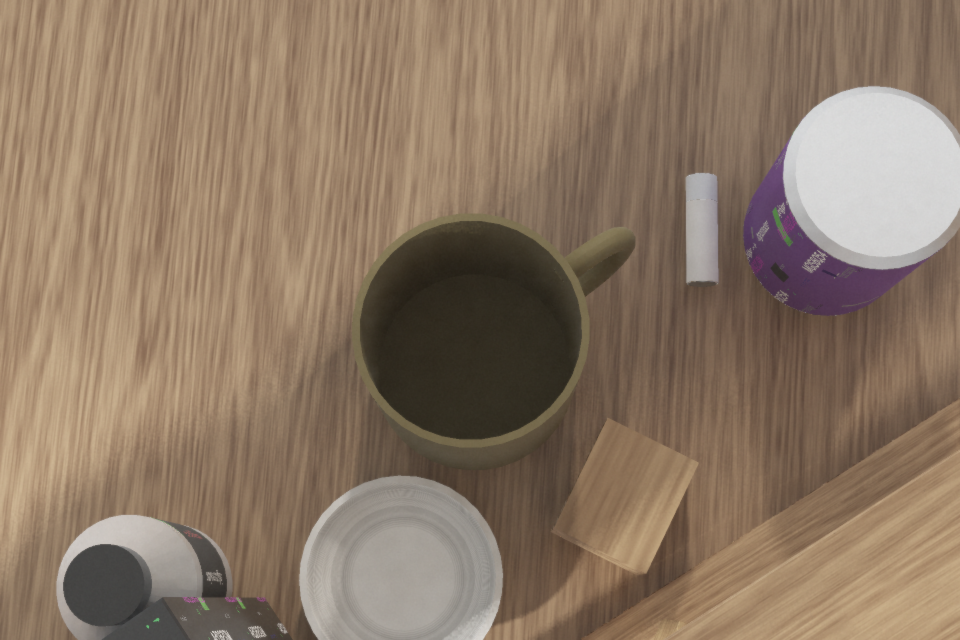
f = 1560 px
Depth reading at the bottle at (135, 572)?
22.7 in
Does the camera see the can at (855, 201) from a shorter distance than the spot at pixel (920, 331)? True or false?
true
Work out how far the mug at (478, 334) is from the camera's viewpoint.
27.8 in
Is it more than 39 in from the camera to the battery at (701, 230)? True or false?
false
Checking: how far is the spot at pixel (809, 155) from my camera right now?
24.0 in
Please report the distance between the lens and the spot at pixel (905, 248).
23.7 in
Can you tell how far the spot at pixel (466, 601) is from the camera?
26.9 in
